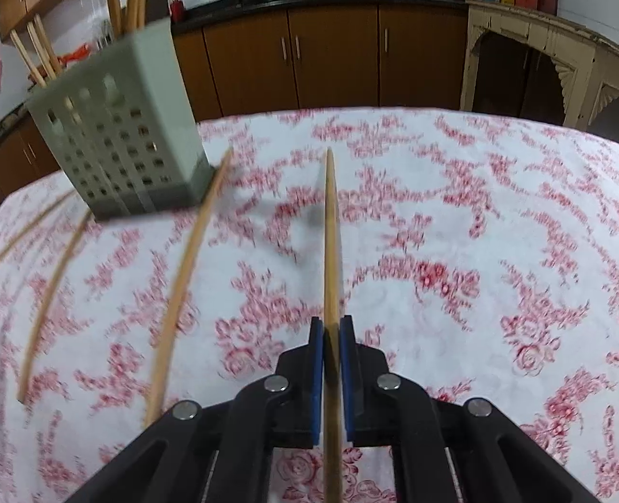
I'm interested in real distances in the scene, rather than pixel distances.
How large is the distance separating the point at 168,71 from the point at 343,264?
0.593ft

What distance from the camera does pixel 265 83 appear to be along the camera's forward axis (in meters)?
1.201

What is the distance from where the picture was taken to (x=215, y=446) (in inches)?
2.63

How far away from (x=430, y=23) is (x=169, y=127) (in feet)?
4.374

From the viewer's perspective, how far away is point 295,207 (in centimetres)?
20.8

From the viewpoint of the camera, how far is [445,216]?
0.615 ft

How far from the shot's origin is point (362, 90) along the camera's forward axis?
1228mm

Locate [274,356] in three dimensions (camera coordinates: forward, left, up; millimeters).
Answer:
(138, 18, -52)

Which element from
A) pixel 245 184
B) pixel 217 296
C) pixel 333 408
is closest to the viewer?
pixel 333 408

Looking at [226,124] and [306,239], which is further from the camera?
[226,124]

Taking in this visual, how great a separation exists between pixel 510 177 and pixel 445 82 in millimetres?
1289

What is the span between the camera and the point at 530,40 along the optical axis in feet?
1.687

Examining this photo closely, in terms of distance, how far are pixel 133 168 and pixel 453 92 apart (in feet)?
4.884

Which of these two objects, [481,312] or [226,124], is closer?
[481,312]

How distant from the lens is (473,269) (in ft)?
0.513

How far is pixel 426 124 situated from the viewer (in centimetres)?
27.9

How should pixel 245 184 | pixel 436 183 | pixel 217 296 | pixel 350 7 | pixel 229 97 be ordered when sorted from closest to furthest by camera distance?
pixel 217 296
pixel 436 183
pixel 245 184
pixel 350 7
pixel 229 97

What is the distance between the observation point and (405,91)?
47.83 inches

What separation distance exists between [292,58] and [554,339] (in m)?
1.364

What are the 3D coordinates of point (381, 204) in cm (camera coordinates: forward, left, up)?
(20.2, -5.0, 3.4)

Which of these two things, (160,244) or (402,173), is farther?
(402,173)

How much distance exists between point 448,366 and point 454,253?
73 millimetres

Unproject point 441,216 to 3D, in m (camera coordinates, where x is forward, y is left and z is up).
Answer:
(0.188, -0.091, 0.025)
